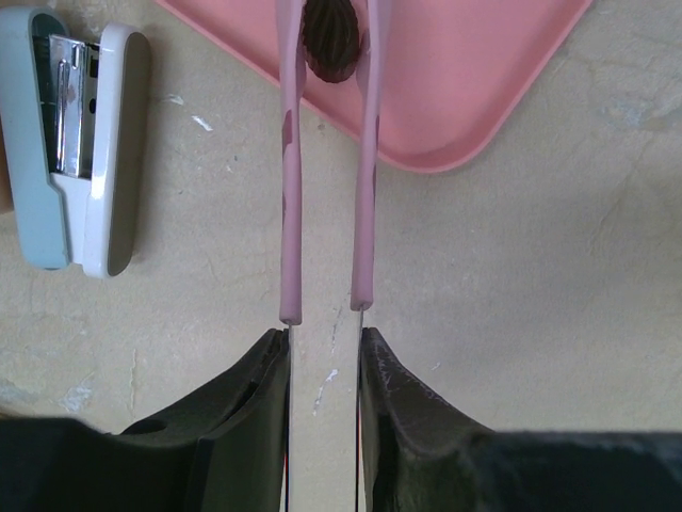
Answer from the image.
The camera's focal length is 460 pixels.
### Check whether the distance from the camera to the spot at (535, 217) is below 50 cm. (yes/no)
yes

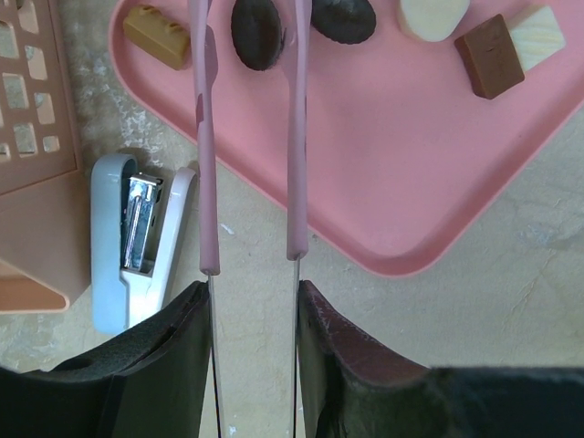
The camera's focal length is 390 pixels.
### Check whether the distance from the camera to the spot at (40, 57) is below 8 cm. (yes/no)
no

